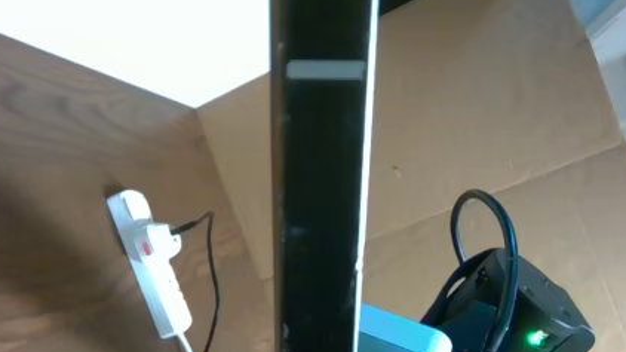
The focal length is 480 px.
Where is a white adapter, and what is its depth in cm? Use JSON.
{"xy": [152, 244], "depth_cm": 62.3}
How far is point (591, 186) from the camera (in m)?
0.887
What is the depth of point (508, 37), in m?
0.900
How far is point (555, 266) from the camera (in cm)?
91.5
